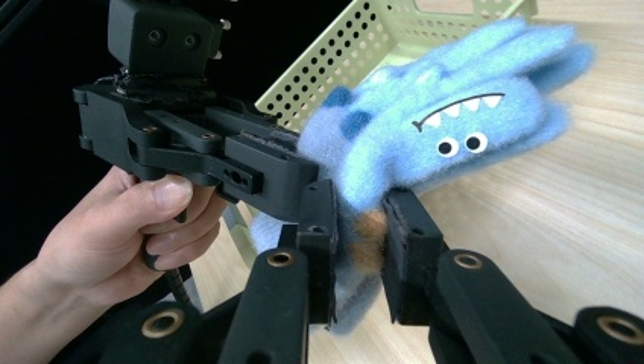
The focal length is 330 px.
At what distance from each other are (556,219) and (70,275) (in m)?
0.301

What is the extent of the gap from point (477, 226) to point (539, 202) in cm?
4.4

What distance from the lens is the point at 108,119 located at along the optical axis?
15.3 cm

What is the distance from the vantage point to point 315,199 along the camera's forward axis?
88 millimetres

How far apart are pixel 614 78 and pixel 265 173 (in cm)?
27.8

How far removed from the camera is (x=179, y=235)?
20.1cm

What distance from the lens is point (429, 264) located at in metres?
0.070

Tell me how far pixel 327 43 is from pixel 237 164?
30.5cm

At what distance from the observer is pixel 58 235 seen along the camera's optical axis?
18.7cm

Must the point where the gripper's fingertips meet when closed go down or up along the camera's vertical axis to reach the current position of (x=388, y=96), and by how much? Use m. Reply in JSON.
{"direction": "up", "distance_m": 0.035}

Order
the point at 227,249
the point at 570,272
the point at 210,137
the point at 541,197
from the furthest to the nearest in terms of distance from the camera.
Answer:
the point at 227,249
the point at 541,197
the point at 570,272
the point at 210,137

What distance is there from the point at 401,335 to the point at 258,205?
16.4 cm

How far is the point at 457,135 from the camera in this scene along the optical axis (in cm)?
8.6

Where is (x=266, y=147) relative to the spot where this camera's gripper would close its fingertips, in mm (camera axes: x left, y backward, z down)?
(30, -17, -20)

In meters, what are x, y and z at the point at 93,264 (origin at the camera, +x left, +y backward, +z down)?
(0.128, -0.183, 0.046)

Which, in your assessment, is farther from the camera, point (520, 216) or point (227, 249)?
point (227, 249)

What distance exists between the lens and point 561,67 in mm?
88

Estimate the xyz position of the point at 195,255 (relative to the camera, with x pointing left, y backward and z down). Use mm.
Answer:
(83, -216, 48)

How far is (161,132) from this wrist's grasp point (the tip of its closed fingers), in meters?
0.083

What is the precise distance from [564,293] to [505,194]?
0.077 m

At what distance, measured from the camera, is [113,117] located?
0.151m

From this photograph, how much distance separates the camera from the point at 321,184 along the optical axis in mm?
98

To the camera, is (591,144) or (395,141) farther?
(591,144)

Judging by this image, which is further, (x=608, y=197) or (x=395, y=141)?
(x=608, y=197)

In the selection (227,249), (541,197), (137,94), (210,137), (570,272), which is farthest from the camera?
(227,249)

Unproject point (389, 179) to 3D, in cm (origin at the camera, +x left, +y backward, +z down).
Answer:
(-2.0, -9.5, -0.1)

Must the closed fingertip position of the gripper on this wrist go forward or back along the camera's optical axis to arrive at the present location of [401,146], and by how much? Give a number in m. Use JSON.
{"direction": "back", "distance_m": 0.018}
